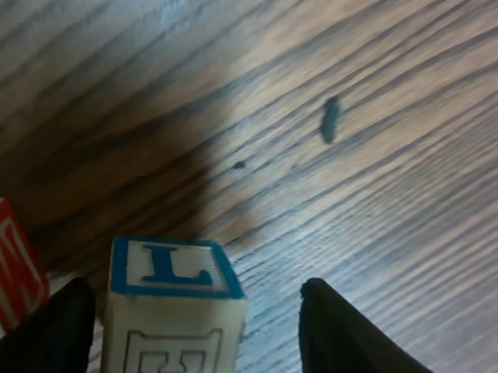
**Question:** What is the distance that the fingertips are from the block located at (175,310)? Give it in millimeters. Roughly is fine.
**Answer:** roughly 15 millimetres

